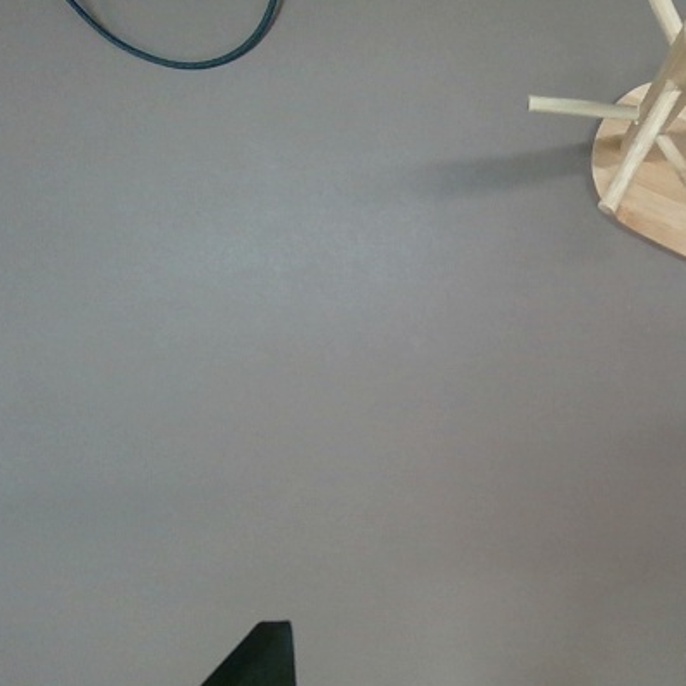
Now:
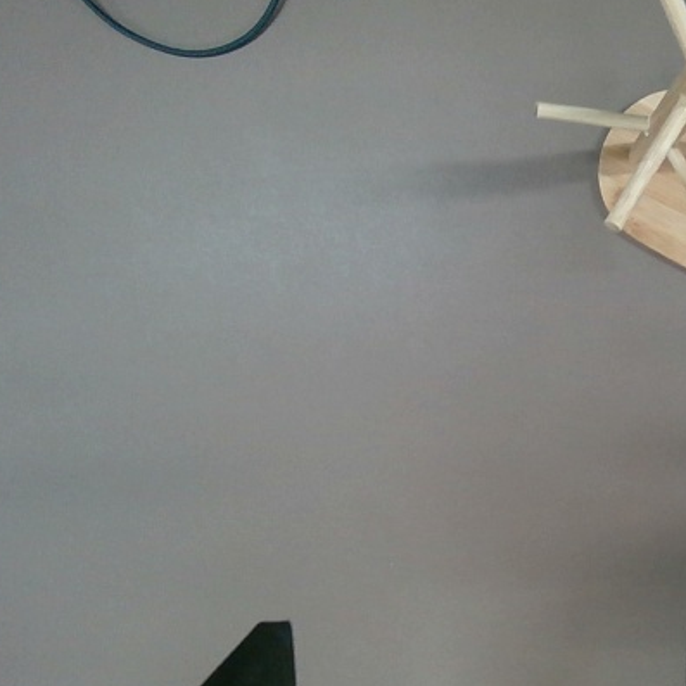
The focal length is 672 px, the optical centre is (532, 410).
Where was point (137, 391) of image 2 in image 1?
[148, 397]
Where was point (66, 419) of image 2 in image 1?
[80, 427]
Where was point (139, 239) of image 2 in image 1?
[145, 248]
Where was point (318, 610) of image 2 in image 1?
[333, 607]
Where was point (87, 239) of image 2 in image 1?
[95, 250]
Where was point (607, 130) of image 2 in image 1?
[599, 121]
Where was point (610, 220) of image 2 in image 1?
[602, 203]
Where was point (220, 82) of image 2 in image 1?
[219, 92]
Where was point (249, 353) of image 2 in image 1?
[257, 356]
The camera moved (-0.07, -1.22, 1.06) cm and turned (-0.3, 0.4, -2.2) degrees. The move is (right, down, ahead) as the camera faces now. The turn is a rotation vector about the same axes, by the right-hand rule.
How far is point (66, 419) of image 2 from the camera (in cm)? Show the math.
In image 1: (80, 427)
Lens distortion: small
Without the rotation = (80, 427) rotated by (0.3, -0.4, 2.2) degrees = (73, 406)
Parallax in y = 406 - 419 = -13 px
Pixels from centre = 406 - 410 = -4 px
Depth = (focal length · move down - pixels from centre · move ahead) / parallax = (672 · (-1.22) - (-4) · 1.06) / (-13) = (-819.84 - (-4.24)) / (-13) = -815.6 / (-13) = 62.7 cm
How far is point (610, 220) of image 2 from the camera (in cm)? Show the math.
In image 1: (602, 203)
Lens distortion: small
Without the rotation = (602, 203) rotated by (0.3, -0.4, 2.2) degrees = (605, 202)
Parallax in y = 202 - 220 = -18 px
Pixels from centre = 202 - 410 = -208 px
Depth = (focal length · move down - pixels from centre · move ahead) / parallax = (672 · (-1.22) - (-208) · 1.06) / (-18) = (-819.84 - (-220.48)) / (-18) = -599.36 / (-18) = 33.3 cm
